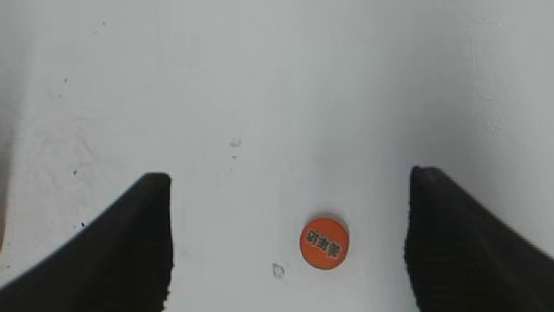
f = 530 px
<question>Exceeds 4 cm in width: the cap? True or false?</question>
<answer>False</answer>
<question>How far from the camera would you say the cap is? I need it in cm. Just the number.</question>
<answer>30.5</answer>
